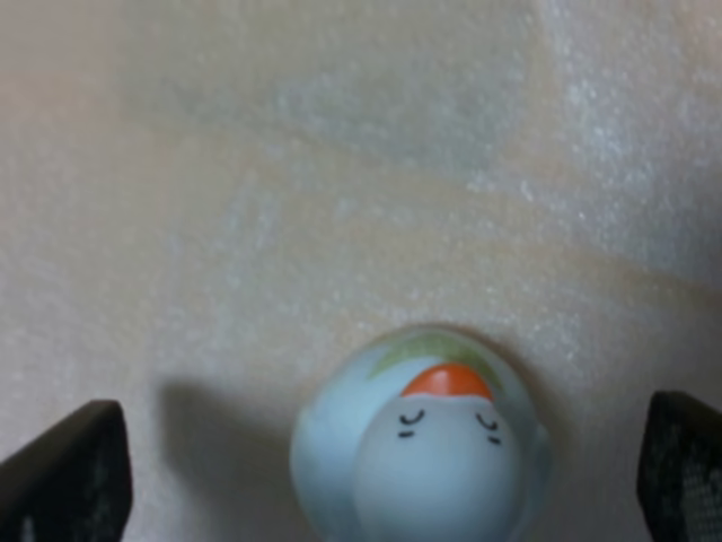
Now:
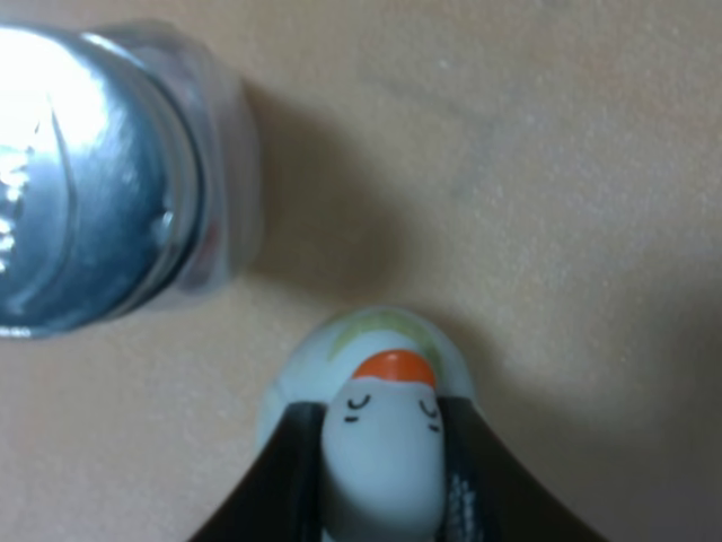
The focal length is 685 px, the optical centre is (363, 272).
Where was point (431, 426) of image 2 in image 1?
moved
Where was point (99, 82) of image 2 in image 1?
out of view
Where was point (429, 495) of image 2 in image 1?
moved
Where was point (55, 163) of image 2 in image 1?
out of view
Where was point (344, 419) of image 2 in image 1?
moved
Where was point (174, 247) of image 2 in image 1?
moved
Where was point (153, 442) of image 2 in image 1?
out of view
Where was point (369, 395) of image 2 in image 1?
moved
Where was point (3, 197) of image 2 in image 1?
out of view
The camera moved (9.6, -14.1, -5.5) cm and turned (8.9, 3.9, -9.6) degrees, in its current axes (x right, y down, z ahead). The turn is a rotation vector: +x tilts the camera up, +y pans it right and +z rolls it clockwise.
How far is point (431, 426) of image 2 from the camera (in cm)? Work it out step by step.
In image 1: it moved, so can't triangulate
Depth by eye ≈ 9.9 cm
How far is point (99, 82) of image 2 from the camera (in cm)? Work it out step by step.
In image 1: out of view, so can't triangulate
Depth by eye ≈ 6.6 cm
